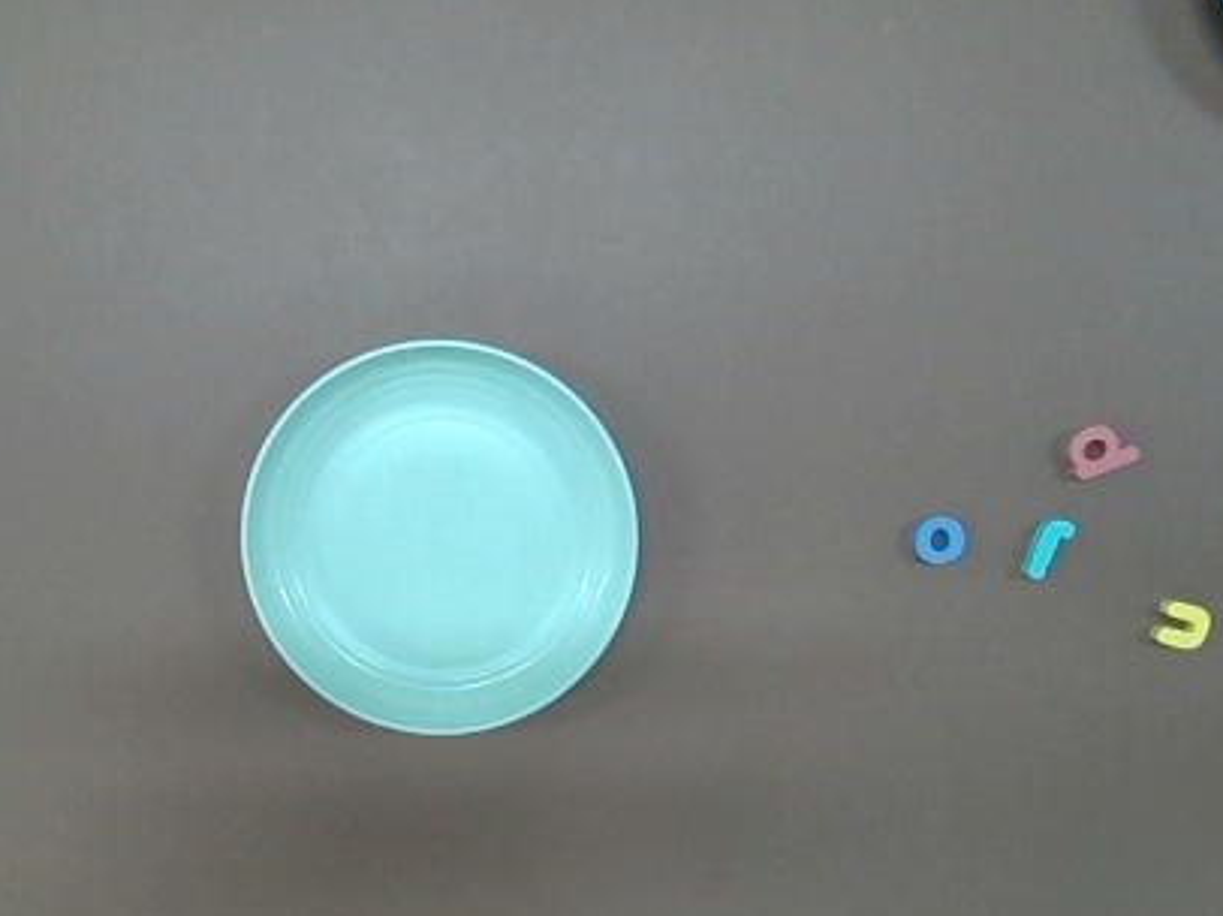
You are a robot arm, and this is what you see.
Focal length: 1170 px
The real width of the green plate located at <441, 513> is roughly 197 mm.
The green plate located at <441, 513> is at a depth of 598 mm.
